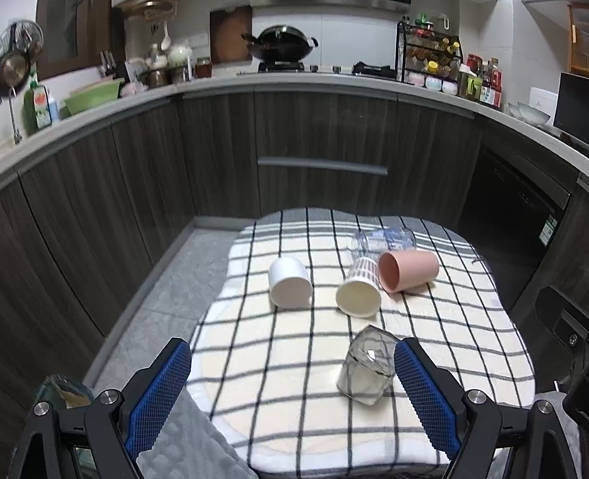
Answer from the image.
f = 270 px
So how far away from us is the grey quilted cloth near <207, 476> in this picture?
about 196 millimeters

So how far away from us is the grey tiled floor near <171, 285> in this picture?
about 1167 millimeters

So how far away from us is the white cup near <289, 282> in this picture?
about 416 millimeters

